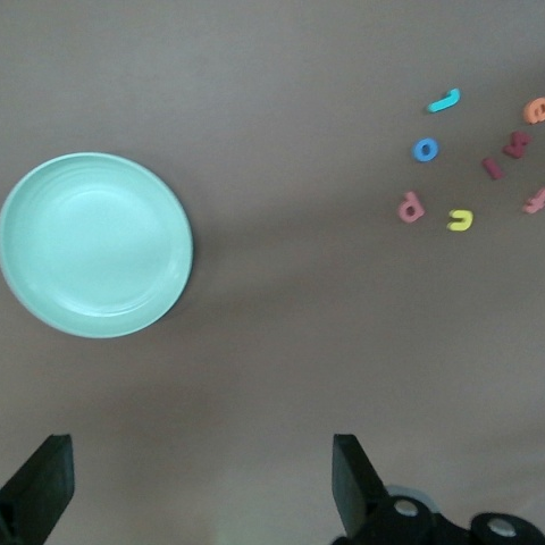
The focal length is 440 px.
what sideways move puts the gripper in line with the green plate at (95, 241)? Answer: 13.8 cm left
State the up/down offset of the green plate from the gripper's pointing line in the gripper frame. Answer: 7.4 cm up
Would the gripper still be short of the green plate after advancing 50 cm in the direction it points? Reply YES or NO. Answer: NO
